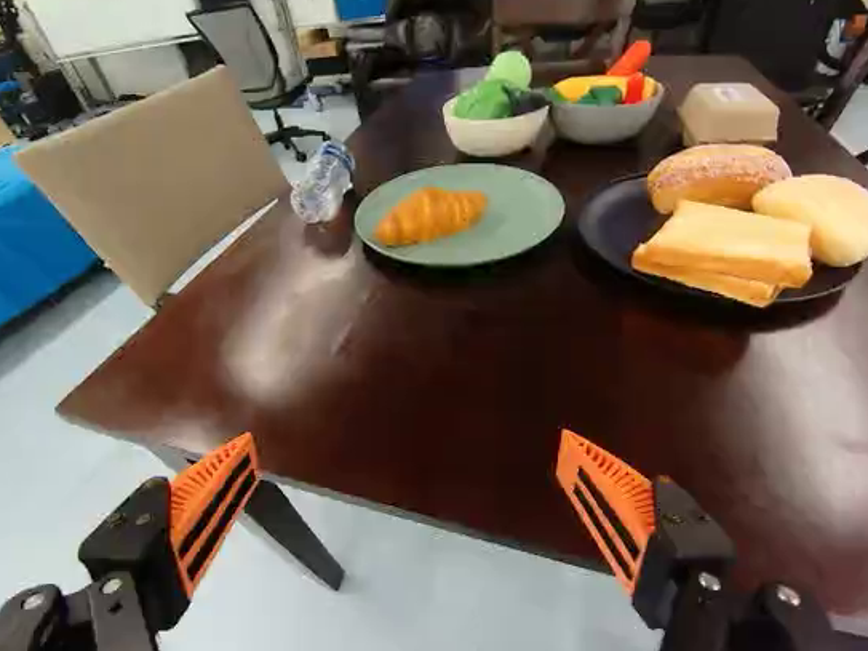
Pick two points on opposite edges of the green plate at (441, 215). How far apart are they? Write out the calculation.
Actual size ≈ 25.3 cm
Edges: (355, 215), (563, 215)
Size in the image = 563 − 355 = 208 px
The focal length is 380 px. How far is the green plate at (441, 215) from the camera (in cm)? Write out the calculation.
Distance = focal length × actual size / size in the image = 380 × 25.3 / 208 = 46.2 cm
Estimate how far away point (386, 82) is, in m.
2.245
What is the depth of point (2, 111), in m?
4.173
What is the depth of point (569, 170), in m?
0.555
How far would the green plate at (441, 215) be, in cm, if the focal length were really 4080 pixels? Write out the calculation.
Distance = focal length × actual size / size in the image = 4080 × 25.3 / 208 = 496.3 cm
